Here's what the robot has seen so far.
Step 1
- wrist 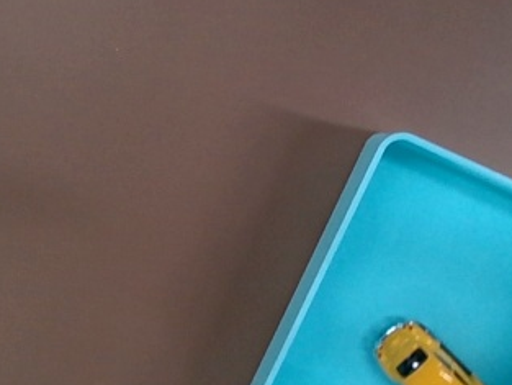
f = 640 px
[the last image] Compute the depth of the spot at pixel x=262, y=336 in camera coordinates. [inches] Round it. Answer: Depth: 20 inches.
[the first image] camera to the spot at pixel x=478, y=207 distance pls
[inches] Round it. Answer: The depth is 19 inches.
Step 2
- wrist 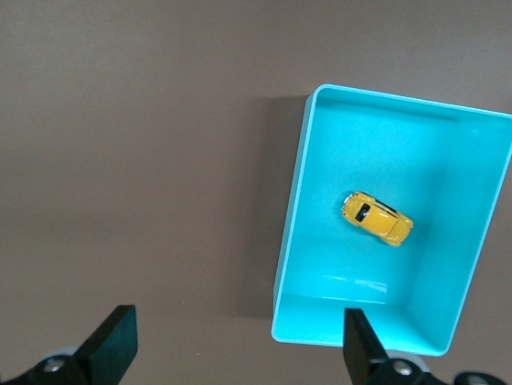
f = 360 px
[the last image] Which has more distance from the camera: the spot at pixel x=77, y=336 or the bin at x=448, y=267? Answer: The spot at pixel x=77, y=336 is the more distant one.
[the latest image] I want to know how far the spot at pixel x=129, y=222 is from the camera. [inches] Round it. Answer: Somewhere near 20 inches.
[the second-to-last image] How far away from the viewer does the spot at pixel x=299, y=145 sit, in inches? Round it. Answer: It's 19 inches away.
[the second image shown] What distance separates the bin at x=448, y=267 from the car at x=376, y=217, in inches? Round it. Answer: The distance is about 4 inches.
